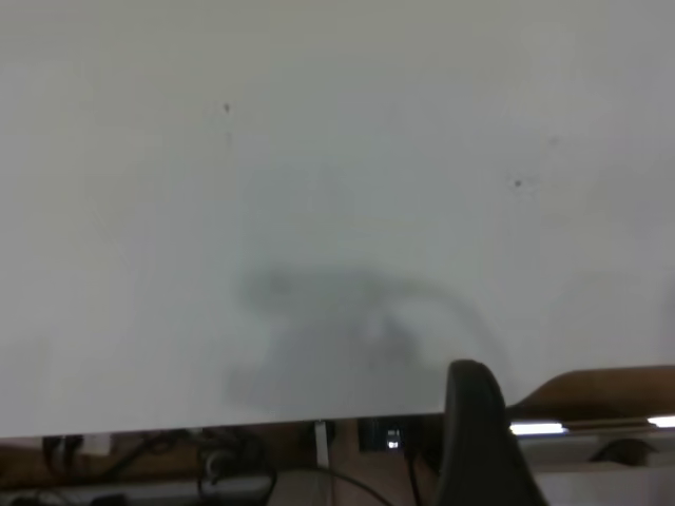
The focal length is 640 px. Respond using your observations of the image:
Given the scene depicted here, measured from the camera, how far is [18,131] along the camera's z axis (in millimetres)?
470

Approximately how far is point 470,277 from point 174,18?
0.922 feet

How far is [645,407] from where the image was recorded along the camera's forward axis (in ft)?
1.499

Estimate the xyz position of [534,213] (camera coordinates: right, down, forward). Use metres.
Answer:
(0.133, -0.033, 0.454)

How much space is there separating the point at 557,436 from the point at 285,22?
350 millimetres

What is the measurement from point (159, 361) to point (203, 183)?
0.428ft

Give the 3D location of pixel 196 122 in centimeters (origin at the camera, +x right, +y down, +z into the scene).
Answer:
(-10.6, -9.9, 46.5)

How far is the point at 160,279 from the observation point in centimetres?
46.4

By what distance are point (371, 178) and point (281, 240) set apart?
0.078m

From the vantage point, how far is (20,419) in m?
0.466

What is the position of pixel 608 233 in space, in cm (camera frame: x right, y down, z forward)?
(18.3, -1.9, 45.2)

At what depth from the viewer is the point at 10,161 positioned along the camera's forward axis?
470 mm

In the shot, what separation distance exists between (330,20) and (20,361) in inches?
12.95

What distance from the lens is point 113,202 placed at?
466 millimetres

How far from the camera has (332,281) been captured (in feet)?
1.505

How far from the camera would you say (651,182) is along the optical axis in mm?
451

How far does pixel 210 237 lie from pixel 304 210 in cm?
7.0

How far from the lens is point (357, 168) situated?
460 millimetres
